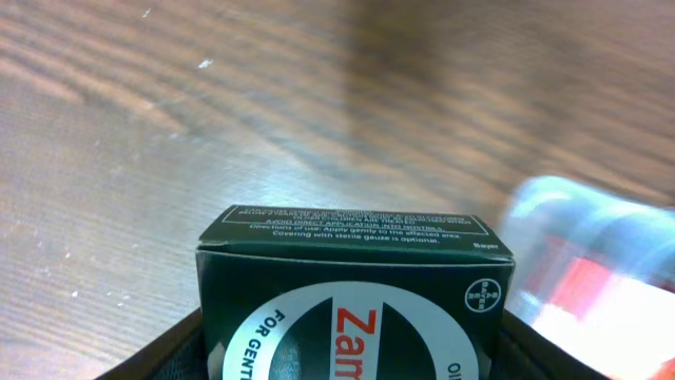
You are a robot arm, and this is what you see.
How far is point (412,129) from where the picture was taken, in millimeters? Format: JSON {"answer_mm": 193}
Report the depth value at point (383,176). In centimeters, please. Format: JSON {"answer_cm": 20.1}
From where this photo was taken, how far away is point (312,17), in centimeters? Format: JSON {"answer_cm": 17.8}
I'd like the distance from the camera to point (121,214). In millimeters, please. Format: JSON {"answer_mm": 213}
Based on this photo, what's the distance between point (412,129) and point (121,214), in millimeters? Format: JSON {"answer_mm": 186}
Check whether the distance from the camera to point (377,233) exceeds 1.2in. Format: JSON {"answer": true}
